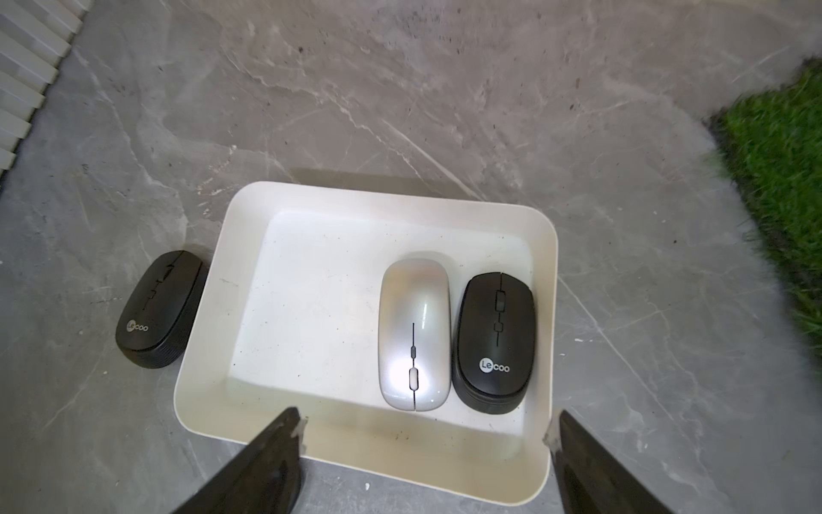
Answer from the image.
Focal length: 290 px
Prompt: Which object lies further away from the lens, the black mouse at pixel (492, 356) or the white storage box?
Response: the white storage box

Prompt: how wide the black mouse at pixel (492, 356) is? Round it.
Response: 2 inches

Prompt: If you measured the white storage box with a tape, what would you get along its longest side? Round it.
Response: 11 inches

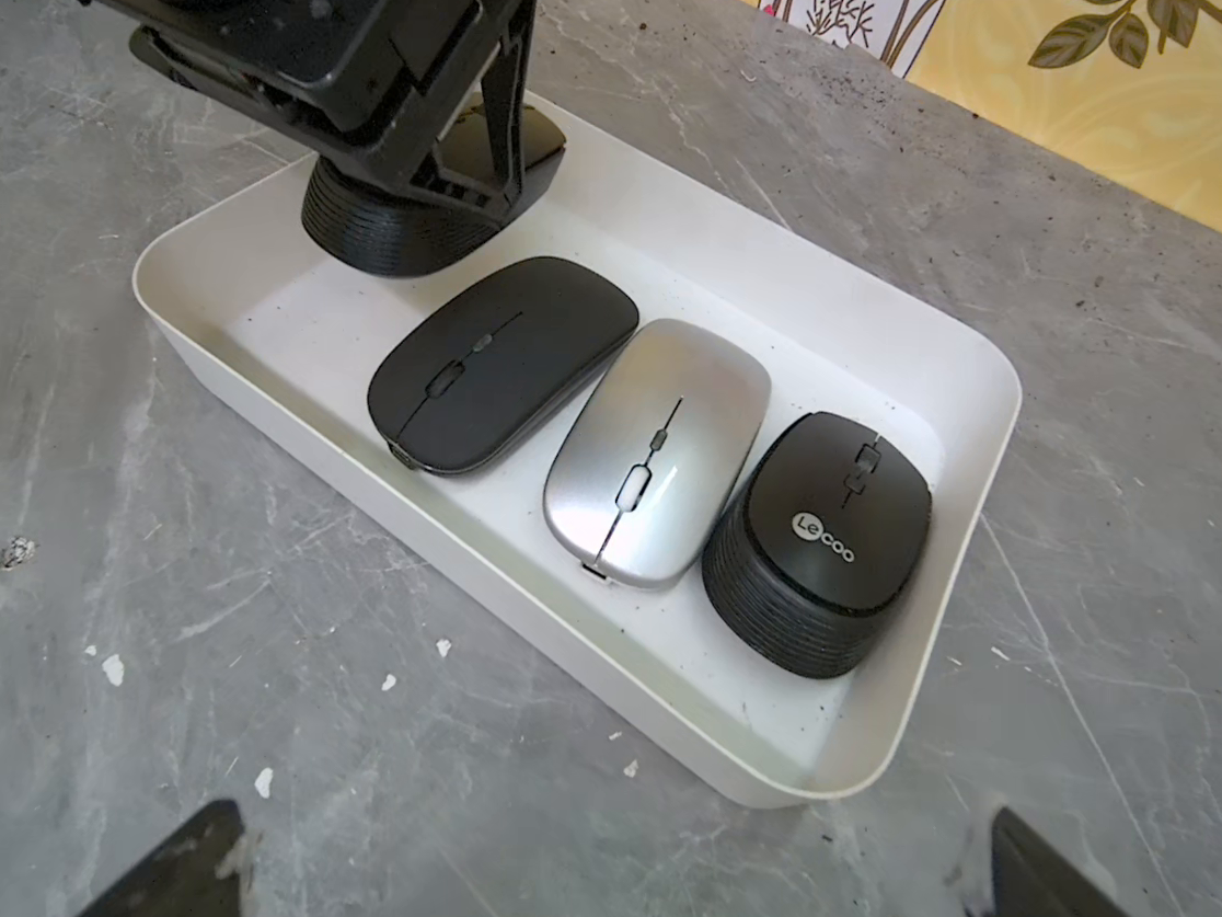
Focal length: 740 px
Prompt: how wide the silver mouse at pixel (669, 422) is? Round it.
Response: 2 inches

